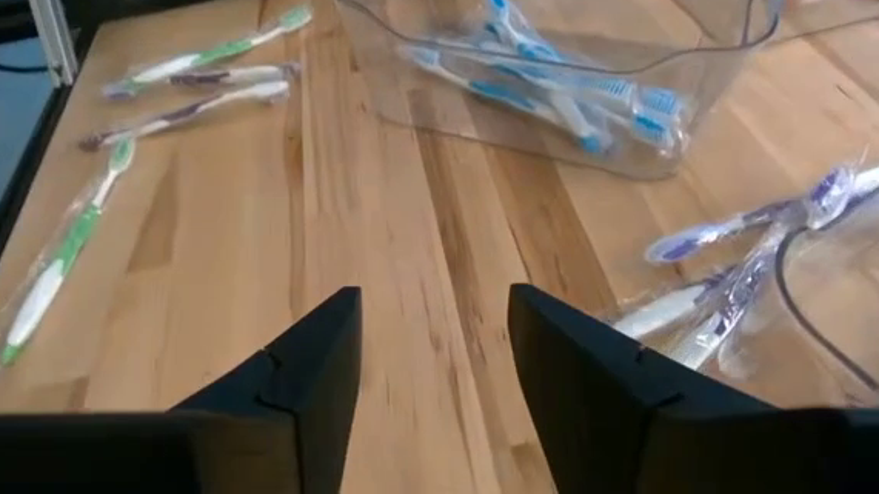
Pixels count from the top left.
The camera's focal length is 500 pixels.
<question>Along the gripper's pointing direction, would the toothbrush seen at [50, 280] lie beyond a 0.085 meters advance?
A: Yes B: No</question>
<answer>A: Yes</answer>
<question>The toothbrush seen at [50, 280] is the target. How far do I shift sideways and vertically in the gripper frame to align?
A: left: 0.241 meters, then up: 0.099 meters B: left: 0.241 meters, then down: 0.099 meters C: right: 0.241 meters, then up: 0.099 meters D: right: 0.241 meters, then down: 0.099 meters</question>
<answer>B: left: 0.241 meters, then down: 0.099 meters</answer>
